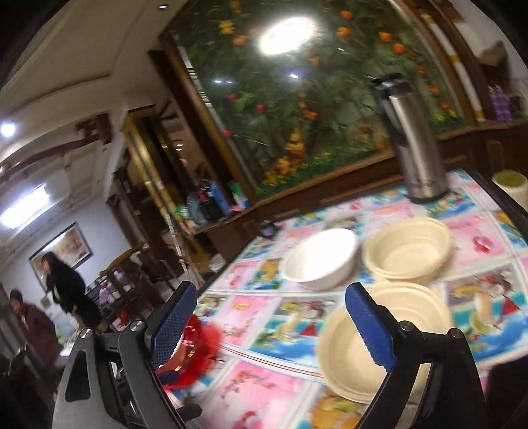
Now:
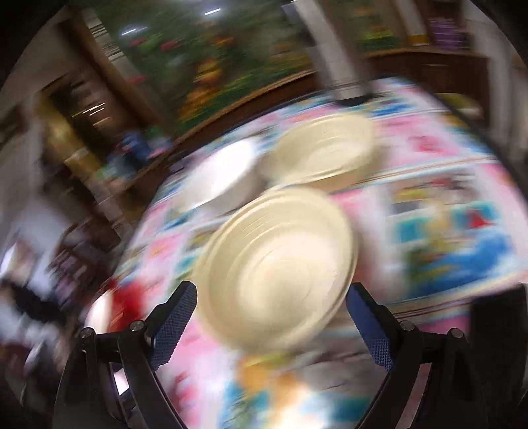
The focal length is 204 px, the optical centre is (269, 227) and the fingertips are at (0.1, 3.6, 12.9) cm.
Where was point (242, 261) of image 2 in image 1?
[350, 336]
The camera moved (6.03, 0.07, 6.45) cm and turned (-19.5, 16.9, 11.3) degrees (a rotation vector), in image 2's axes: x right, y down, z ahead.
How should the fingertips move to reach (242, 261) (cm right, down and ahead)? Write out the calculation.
Same point in image 1: (350, 336)
Lens distortion: too large to triangulate
Depth by eye: about 20.3 cm
Right of the camera = (x - centre x) * depth / focal length = (242 - 269) * 20.3 / 204 = -2.7 cm
Down from the camera = (y - centre y) * depth / focal length = (261 - 227) * 20.3 / 204 = 3.4 cm
From the fingertips = (right, down, depth) - fingertips = (-2.7, 3.4, 20.3) - (0.1, 3.6, 12.9) = (-2.8, -0.2, 7.4) cm
If I closed now, would that point be between the fingertips? no
